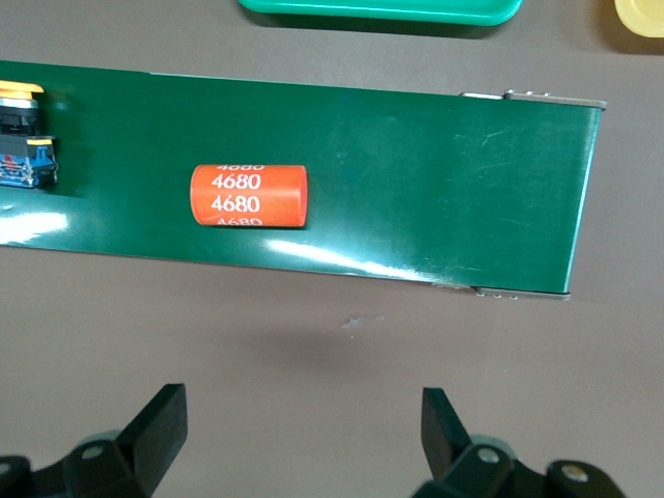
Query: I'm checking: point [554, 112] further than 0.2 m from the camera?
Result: Yep
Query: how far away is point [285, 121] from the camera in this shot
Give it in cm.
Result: 31.6 cm
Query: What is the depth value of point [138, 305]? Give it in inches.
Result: 16.7 in
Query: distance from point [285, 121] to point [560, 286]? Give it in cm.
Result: 26.5 cm
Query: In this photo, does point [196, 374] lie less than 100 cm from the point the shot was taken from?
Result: Yep
